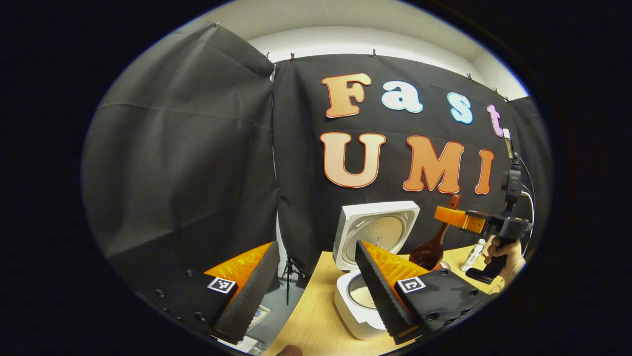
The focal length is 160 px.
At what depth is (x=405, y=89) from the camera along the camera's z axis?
2.017 ft

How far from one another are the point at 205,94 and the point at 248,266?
25.25 inches

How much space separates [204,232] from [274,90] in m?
0.94

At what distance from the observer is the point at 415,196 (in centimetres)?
66.2

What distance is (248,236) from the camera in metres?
0.63

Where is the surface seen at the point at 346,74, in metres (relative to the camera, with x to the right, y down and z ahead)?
(0.178, -0.664, 0.701)

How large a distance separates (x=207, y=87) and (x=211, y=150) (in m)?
0.29

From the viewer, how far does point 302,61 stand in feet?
2.52

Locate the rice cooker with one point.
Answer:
(357, 311)

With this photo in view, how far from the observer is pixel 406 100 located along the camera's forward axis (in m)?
0.62

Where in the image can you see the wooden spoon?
[430, 251]

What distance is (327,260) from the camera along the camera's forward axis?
64.7cm

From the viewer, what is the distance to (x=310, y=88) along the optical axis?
0.77 m

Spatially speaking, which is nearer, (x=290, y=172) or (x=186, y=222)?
(x=186, y=222)

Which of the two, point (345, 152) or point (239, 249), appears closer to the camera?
point (239, 249)

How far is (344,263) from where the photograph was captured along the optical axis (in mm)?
369

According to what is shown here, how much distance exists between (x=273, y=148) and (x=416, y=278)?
870 millimetres

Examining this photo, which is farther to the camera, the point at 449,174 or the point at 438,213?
the point at 449,174

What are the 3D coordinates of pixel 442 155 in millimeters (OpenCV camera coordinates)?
(635, -132, 595)

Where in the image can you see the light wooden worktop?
(316,321)
